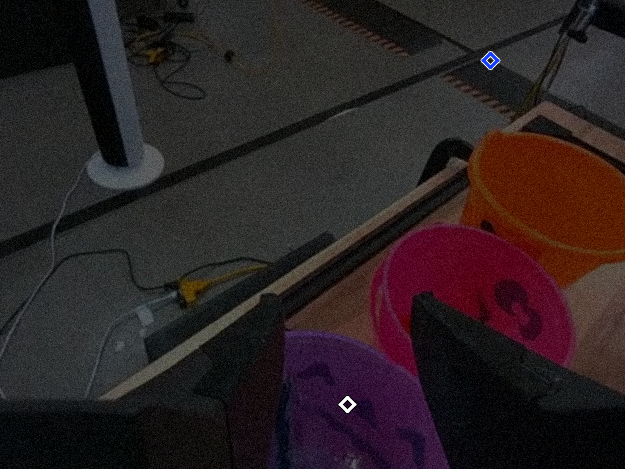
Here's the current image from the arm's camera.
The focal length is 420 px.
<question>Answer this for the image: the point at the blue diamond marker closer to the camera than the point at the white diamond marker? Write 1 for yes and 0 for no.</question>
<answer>0</answer>
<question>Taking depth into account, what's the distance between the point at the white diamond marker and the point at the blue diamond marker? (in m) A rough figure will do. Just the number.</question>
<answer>3.1</answer>
